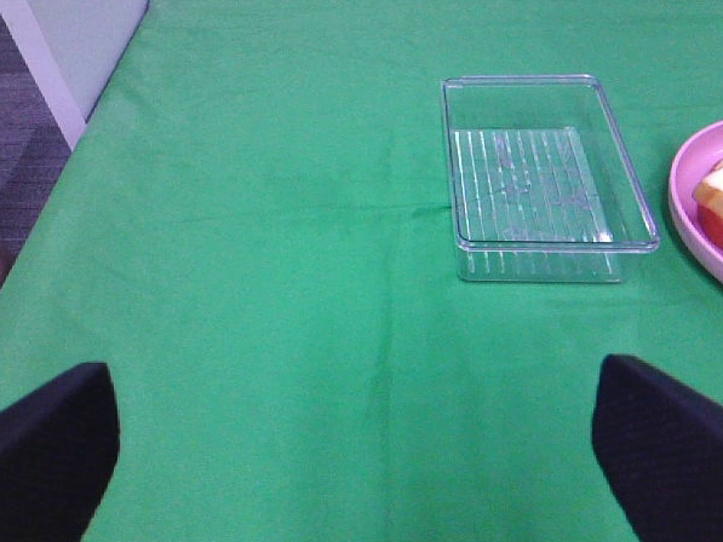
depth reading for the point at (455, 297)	432 mm
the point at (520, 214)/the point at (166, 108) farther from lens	the point at (166, 108)
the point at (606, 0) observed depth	673 mm
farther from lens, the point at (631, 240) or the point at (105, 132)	the point at (105, 132)
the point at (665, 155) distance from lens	518 mm
